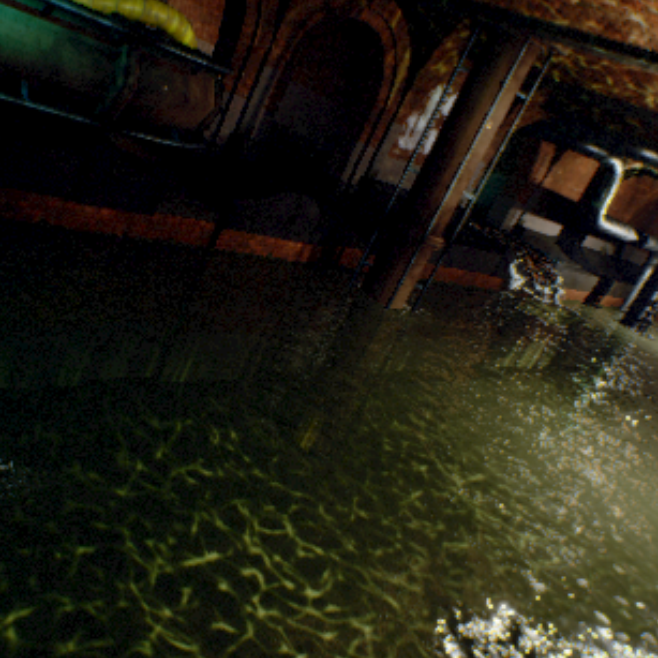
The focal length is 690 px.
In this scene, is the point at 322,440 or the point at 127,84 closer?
the point at 127,84

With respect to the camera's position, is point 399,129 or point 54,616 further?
point 399,129

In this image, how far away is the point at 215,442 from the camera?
1409 cm

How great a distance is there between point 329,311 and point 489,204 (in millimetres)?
12485

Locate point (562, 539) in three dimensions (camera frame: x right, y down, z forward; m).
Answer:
(5.80, 5.34, 18.84)

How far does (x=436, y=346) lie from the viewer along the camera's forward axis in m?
22.2

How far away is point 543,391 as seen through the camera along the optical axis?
95.5 feet

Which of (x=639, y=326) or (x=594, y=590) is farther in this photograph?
(x=639, y=326)

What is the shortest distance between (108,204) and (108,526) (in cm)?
518

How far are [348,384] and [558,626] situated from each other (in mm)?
6160

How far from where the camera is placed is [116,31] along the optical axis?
7083mm

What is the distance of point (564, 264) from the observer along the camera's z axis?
28444mm

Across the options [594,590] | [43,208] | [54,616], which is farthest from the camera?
[594,590]

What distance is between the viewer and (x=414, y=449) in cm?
1894

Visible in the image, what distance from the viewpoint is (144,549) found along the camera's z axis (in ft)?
35.8

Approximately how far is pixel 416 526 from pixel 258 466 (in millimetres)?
4031

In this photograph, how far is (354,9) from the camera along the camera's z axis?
15.3 metres

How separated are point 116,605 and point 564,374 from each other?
2641 cm

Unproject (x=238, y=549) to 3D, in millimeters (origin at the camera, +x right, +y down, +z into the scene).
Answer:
(-1667, 3879, 12189)

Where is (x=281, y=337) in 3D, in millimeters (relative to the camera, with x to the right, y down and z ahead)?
(-1225, 182, 16405)

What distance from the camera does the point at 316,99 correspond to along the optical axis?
19.6 m

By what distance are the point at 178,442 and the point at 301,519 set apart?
2.82m

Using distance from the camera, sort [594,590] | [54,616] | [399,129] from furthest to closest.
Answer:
[399,129] > [594,590] > [54,616]
